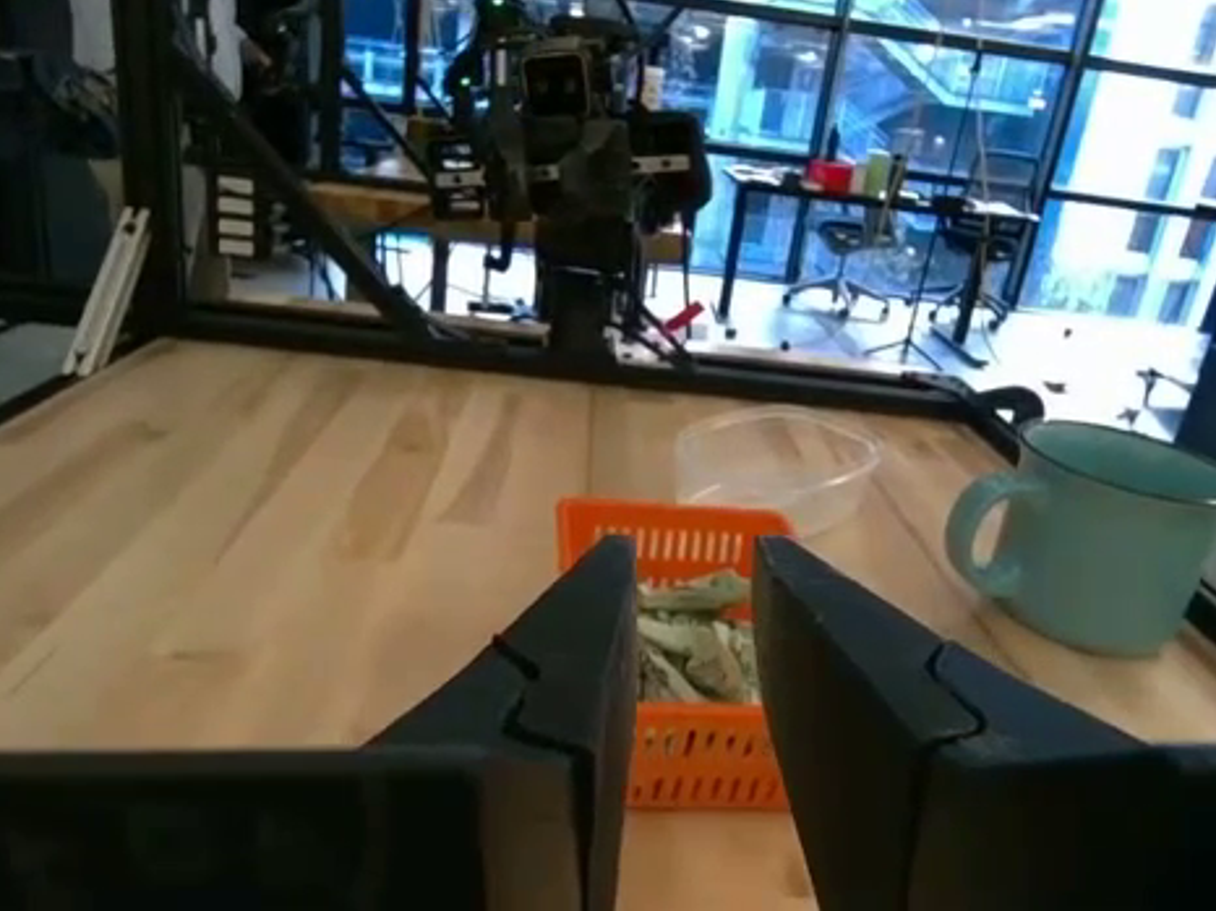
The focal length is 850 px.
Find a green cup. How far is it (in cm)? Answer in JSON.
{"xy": [1120, 502], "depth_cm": 40.8}
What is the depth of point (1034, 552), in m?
0.44
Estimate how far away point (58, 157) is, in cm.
75.0
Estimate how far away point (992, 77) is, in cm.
409.6
